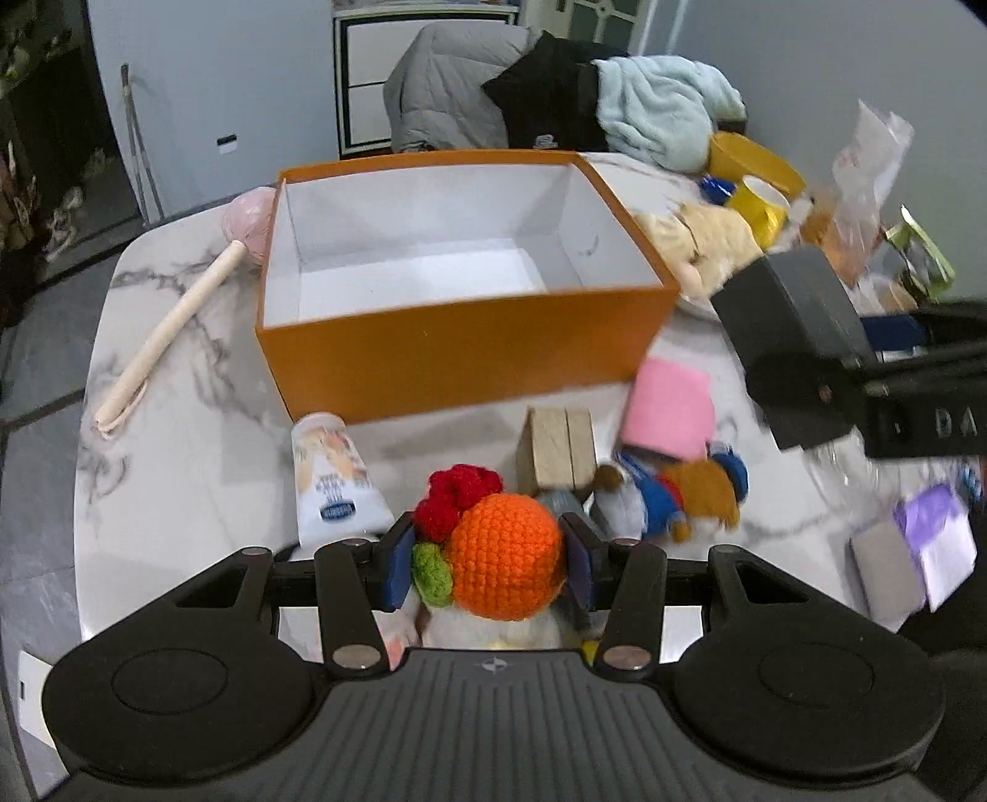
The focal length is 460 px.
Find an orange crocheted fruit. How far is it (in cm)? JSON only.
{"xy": [505, 544], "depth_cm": 11.7}
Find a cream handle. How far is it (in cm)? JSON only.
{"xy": [128, 391], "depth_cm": 31.6}
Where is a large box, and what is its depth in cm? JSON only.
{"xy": [423, 282], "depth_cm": 43.7}
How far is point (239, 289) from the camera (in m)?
0.413
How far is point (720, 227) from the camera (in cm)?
49.6
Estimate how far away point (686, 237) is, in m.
0.446
